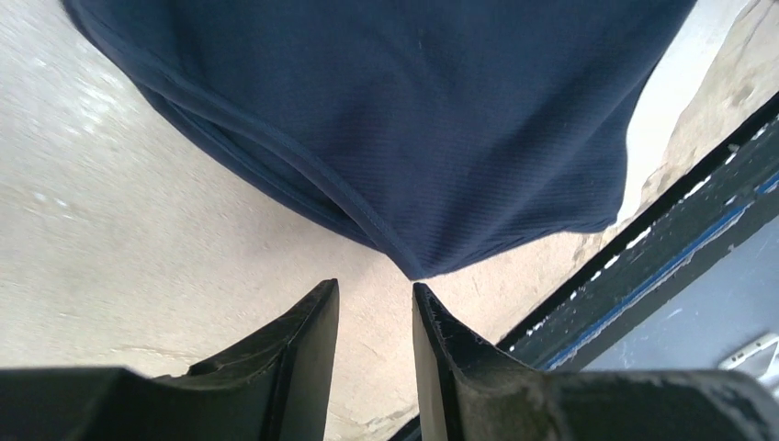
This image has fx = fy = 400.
Give the depth of the navy fabric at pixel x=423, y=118 relative to the camera. [inches] Leave out the unit. Answer: 5.6
what sideways move puts the gripper in line with the navy fabric, in inches? Answer: right by 0.7
